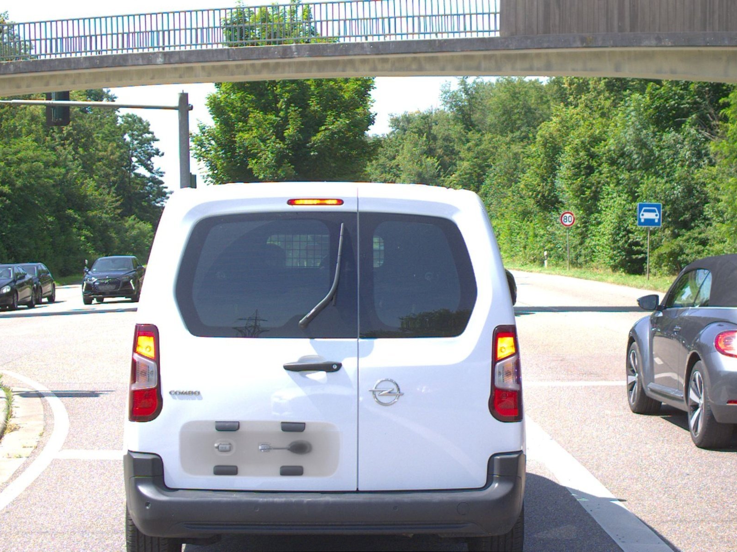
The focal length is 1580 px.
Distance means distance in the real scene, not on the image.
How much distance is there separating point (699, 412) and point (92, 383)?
7940 mm

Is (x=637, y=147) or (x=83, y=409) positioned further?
(x=637, y=147)

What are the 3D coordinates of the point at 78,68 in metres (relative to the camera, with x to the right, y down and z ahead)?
(-7.18, -5.11, 39.15)

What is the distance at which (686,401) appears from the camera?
12931 mm

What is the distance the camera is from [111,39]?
39.0m

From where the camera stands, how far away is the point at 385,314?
261 inches

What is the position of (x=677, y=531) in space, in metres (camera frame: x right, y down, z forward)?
(1.68, 1.38, 8.54)

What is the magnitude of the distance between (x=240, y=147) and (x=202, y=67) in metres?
9.58

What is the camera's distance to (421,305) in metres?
6.70

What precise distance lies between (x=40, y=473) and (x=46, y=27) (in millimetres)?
30579

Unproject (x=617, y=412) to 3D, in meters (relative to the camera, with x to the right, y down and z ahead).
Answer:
(2.33, 1.27, 14.79)

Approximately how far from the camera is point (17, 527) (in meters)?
8.60

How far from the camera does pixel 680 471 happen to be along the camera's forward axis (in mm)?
10868

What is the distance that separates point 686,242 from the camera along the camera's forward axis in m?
56.4

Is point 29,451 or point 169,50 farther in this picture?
point 169,50

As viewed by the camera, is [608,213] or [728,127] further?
[608,213]

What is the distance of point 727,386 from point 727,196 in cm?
4313

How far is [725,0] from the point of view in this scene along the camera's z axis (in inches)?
1494

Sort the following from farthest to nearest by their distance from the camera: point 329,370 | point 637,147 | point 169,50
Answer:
1. point 637,147
2. point 169,50
3. point 329,370

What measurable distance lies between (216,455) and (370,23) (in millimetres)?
31068

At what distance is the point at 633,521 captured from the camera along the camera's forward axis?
29.1ft

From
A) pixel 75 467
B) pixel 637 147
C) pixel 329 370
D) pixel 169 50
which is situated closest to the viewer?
pixel 329 370

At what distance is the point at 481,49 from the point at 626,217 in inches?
1236
